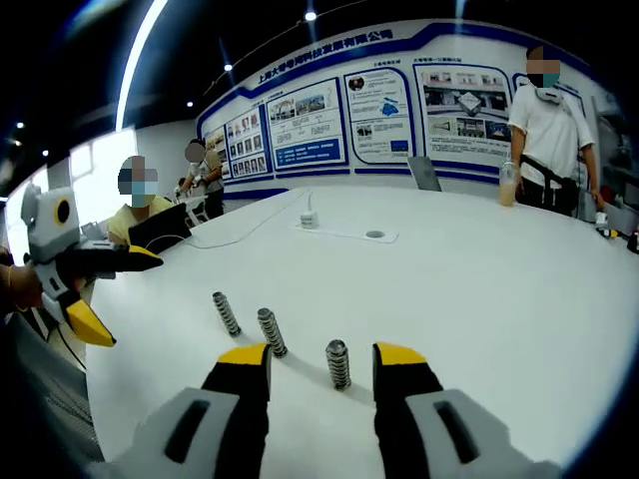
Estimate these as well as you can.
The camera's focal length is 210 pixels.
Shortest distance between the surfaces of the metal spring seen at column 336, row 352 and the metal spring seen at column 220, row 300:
128 millimeters
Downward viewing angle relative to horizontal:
22 deg
